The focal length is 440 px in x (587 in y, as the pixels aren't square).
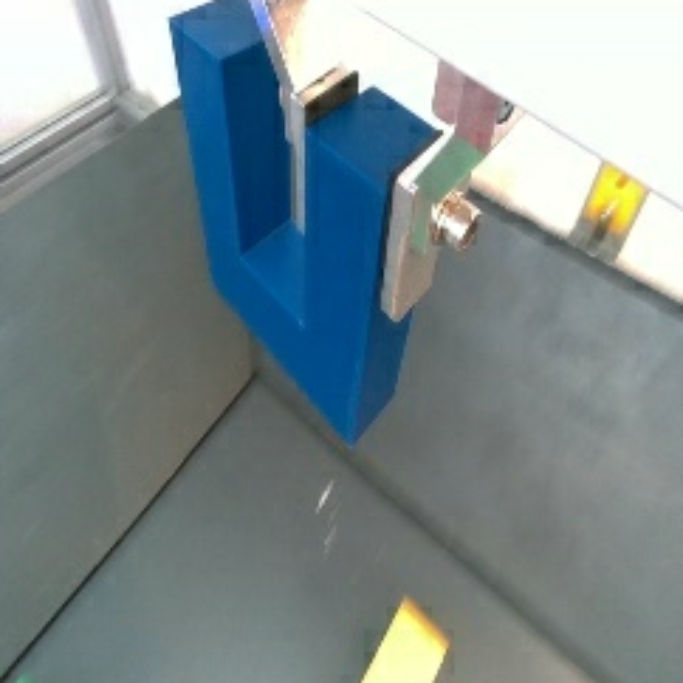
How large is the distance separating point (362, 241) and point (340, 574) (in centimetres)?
28.5

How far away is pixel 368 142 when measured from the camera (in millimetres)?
128

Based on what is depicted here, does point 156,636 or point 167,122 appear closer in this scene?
point 156,636

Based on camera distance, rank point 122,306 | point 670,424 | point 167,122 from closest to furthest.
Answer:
1. point 670,424
2. point 122,306
3. point 167,122

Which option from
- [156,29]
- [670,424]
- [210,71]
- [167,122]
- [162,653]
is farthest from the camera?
[156,29]

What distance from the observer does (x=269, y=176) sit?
187 millimetres

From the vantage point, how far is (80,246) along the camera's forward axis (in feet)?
1.146

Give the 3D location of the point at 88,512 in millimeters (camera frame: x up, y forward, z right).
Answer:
(-104, 350, -204)

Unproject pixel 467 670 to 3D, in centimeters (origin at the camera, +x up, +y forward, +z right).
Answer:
(-18.5, 33.2, 9.4)

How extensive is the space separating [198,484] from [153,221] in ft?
0.595

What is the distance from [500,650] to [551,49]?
1.167 ft

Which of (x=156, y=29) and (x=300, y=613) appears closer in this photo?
(x=300, y=613)

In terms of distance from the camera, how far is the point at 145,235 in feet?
1.260

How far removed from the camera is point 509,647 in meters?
0.340

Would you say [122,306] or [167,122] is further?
[167,122]

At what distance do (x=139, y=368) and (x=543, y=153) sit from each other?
356 mm

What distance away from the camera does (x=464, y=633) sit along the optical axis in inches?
13.55

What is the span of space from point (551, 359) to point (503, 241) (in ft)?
0.255

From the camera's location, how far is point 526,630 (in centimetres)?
34.7

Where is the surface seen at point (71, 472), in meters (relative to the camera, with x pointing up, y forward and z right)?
(-0.078, 0.343, -0.213)

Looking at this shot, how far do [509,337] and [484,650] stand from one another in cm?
18.2

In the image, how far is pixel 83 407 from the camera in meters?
0.349

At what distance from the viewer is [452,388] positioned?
37.0 cm
